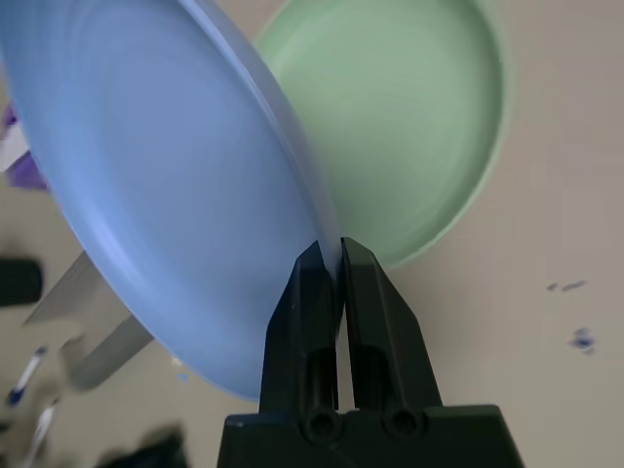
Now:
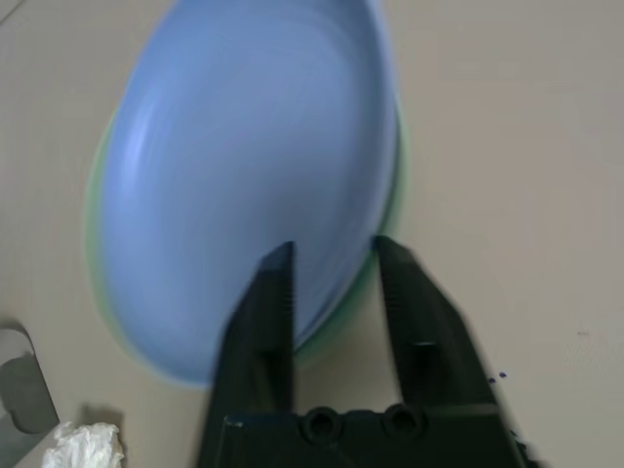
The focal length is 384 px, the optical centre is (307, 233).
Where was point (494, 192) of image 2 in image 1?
[587, 128]
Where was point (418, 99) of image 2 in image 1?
[522, 47]
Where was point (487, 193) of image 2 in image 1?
[581, 129]
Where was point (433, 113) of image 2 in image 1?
[535, 59]
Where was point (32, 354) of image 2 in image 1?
hidden
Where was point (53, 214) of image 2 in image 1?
hidden
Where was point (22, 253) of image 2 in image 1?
hidden
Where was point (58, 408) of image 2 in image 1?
hidden
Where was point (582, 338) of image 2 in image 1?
out of view
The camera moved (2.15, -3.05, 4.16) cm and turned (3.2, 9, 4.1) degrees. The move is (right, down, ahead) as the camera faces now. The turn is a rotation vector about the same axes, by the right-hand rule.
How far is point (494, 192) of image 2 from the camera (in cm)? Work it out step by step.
In image 1: (587, 128)
Lens distortion: small
Without the rotation = (587, 128) rotated by (-3.2, -9, -4.1) degrees = (494, 144)
Shift in y = 144 - 192 = -48 px
Pixels from centre = 144 - 233 = -89 px
Depth = (focal length * move down - pixels from centre * move ahead) / shift = (384 * (-3.05) - (-89) * 4.16) / (-48) = (-1171.2 - (-370.24)) / (-48) = -800.96 / (-48) = 16.7 cm
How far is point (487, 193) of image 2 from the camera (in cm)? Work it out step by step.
In image 1: (581, 129)
Lens distortion: small
Without the rotation = (581, 129) rotated by (-3.2, -9, -4.1) degrees = (489, 145)
Shift in y = 145 - 193 = -48 px
Pixels from centre = 145 - 233 = -88 px
Depth = (focal length * move down - pixels from centre * move ahead) / shift = (384 * (-3.05) - (-88) * 4.16) / (-48) = (-1171.2 - (-366.08)) / (-48) = -805.12 / (-48) = 16.8 cm
